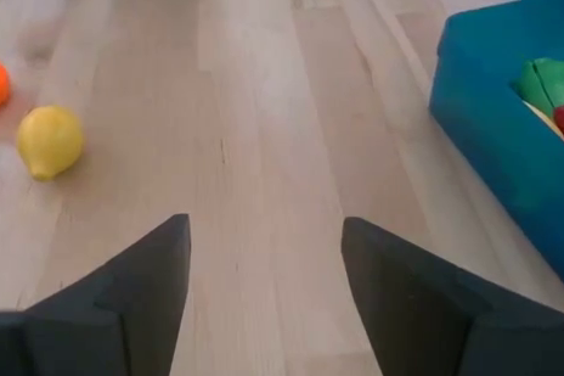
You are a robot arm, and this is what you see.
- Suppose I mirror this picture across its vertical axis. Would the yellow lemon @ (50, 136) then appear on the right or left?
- right
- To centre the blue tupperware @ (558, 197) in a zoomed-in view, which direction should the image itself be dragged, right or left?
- left
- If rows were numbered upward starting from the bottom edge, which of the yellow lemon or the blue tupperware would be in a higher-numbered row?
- the yellow lemon
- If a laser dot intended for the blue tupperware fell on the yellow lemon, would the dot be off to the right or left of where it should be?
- left
